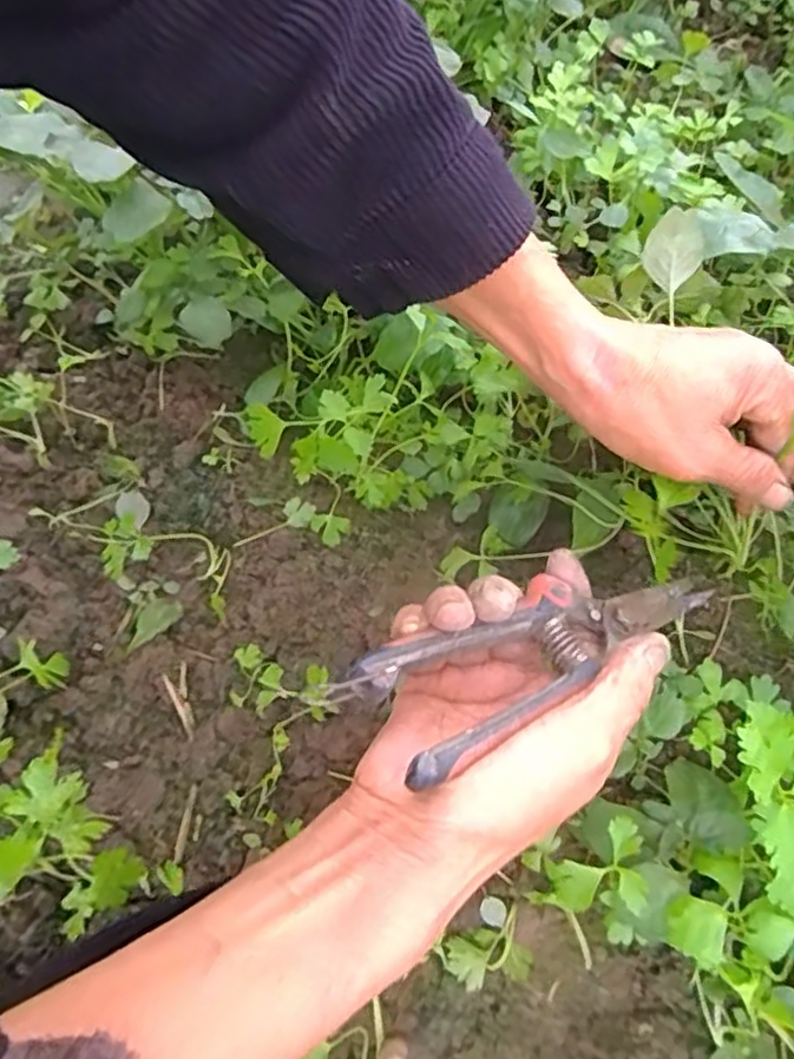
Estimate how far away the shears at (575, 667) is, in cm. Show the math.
Opposite edges: (412, 792), (714, 592)
Physical size parallel to the image plane: about 14.7 cm
Apparent size = sqrt((714 - 412)^2 + (792 - 592)^2) = 362 px
Focal length: about 730 px
Depth = focal length * physical size / apparent size = 730 * 14.7 / 362 = 29.6 cm
